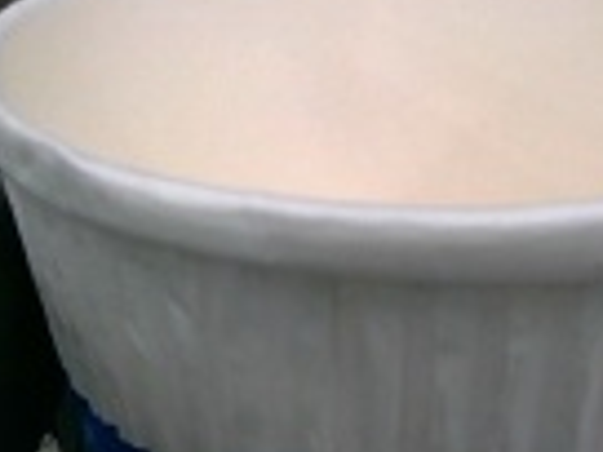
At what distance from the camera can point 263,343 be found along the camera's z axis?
0.193 ft

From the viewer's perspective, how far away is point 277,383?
6.0cm

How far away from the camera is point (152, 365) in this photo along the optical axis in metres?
0.065

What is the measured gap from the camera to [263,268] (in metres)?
0.055

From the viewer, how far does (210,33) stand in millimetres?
106

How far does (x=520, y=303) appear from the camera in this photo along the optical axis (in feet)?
0.180

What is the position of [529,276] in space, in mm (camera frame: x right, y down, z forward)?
(13, 3, 53)

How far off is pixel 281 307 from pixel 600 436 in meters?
0.022

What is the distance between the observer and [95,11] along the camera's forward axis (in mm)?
94

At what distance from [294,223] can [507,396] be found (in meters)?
0.017

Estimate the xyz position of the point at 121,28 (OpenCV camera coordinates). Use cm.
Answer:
(-1.8, -2.0, 9.7)

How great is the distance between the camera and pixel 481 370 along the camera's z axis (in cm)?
5.7

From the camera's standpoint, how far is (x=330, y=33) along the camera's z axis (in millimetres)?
114

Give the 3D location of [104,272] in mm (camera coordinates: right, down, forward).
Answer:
(-13, 3, 64)
